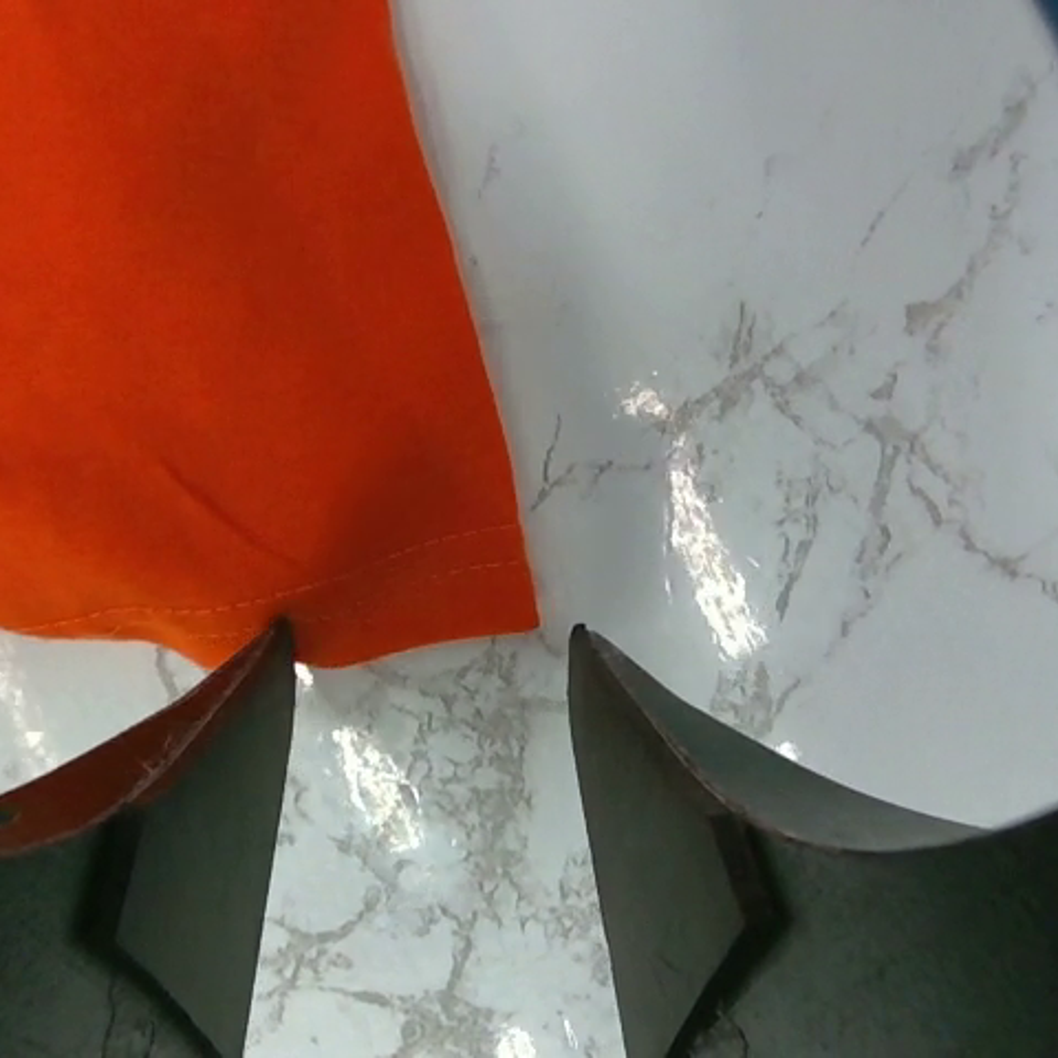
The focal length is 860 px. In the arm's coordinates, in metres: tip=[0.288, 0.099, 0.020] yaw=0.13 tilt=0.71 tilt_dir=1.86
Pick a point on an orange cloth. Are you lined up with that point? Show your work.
Orange cloth: pixel (109, 353)
Spot straight below the gripper: (436, 637)
Gap right in the image ≈ -0.054 m
Gap up in the image ≈ 0.050 m
Image right, in the arm's axes = (cos(yaw), sin(yaw)) = (cos(0.13), sin(0.13)) = (0.992, 0.130)
Image up, in the arm's axes = (-sin(yaw), cos(yaw)) = (-0.130, 0.992)
Move = gap right · image right + gap up · image up = -0.054 · (0.992, 0.130) + 0.050 · (-0.130, 0.992) = (-0.060, 0.043) m
New position = tip + move = (0.288, 0.099) + (-0.060, 0.043) = (0.228, 0.142) m
Distance to move = √((-0.060)² + 0.043²) = 0.074 m
Lined up (within 0.02 m)? 0.074 ≥ 0.02, so no
